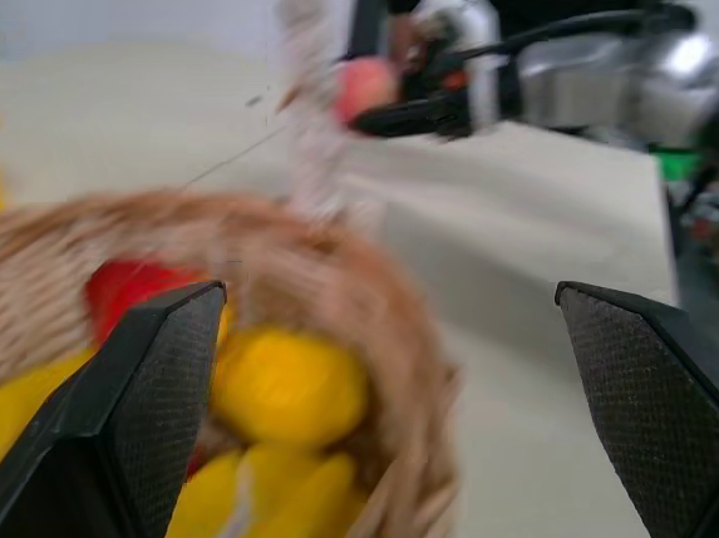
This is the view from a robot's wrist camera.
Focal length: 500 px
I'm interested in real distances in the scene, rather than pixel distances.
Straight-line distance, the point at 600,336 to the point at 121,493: 8 cm.
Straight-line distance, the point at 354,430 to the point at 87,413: 16 cm.
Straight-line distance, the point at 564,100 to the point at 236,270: 23 cm.
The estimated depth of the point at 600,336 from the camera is 9 cm.
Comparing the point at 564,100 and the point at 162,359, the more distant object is the point at 564,100.
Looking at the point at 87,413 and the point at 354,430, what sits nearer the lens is the point at 87,413.
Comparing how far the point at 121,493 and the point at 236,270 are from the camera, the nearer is the point at 121,493.
